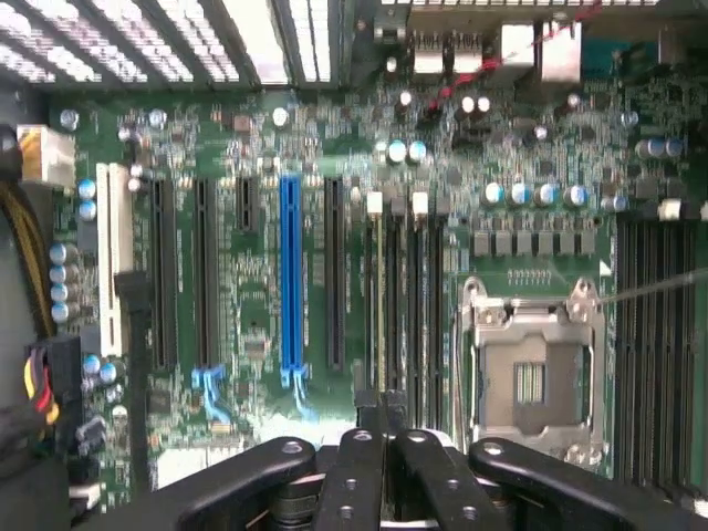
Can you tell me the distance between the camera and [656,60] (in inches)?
7.54

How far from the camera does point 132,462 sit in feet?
0.69

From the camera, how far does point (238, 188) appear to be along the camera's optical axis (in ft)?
0.66

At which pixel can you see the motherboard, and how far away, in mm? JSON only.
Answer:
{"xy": [253, 143], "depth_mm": 210}

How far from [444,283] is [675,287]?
11.6 centimetres

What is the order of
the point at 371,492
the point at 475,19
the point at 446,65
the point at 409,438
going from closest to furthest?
the point at 371,492 < the point at 409,438 < the point at 475,19 < the point at 446,65

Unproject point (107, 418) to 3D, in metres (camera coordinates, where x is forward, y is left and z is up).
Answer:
(0.213, 0.121, -0.073)

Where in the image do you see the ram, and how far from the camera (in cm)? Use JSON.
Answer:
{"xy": [377, 300], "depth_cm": 21.2}

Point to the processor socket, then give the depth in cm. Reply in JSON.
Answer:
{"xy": [532, 375], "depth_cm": 21.4}

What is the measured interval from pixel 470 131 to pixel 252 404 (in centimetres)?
16.7

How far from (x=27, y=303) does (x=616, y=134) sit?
0.29 metres

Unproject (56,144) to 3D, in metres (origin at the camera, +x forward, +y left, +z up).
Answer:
(0.192, 0.132, 0.056)

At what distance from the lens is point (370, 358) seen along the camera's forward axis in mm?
213

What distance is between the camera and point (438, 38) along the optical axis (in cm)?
19.2

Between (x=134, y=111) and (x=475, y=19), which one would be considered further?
(x=134, y=111)

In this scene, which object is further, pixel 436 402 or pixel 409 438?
pixel 436 402

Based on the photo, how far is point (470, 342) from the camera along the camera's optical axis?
0.698 feet

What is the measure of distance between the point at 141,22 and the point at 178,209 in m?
0.08

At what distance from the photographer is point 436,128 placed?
211 mm

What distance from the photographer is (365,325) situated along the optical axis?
0.21 meters
